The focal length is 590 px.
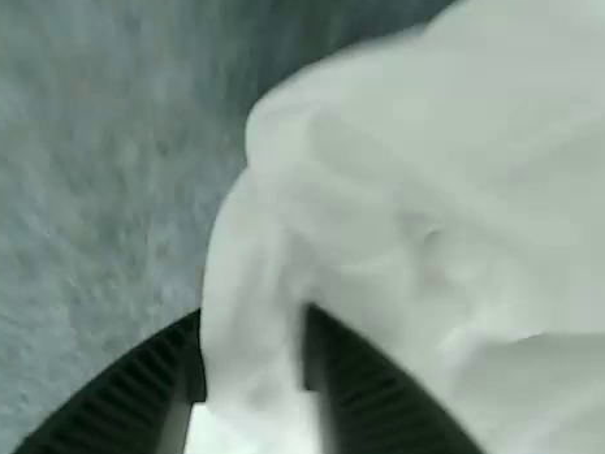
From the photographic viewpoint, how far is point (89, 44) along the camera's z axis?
0.540 feet

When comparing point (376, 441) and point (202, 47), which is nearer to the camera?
point (376, 441)

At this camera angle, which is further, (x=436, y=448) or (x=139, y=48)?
(x=139, y=48)

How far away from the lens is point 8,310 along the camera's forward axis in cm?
18.5

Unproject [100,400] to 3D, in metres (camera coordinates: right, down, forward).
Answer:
(-0.034, 0.029, 0.098)

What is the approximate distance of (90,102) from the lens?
16.8 cm

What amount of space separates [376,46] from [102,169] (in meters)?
0.088

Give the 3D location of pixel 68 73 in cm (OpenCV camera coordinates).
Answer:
(-6.8, -4.5, 16.6)

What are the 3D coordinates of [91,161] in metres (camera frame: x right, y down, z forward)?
(-0.063, -0.020, 0.173)

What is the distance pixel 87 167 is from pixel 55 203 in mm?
16

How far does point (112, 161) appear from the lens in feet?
0.568

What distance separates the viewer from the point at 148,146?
0.172 metres

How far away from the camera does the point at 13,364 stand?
0.626ft

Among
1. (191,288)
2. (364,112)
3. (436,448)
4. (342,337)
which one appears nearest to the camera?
(436,448)

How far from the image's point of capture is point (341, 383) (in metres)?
0.106

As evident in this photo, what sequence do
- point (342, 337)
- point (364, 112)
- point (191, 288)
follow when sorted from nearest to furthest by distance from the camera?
point (342, 337)
point (364, 112)
point (191, 288)

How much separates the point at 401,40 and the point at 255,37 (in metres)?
0.040

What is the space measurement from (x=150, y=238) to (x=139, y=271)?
0.45 inches

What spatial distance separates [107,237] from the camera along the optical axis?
179 mm

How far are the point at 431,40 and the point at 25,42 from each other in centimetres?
11.4

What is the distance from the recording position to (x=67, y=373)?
0.192m

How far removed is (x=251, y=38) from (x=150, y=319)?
93 mm

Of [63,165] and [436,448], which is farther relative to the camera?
[63,165]
